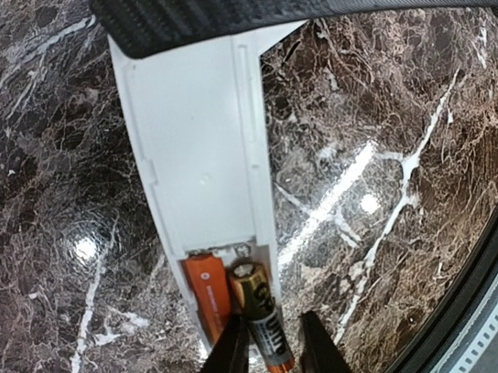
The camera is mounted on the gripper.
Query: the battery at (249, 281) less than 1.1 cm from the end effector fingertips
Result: nope
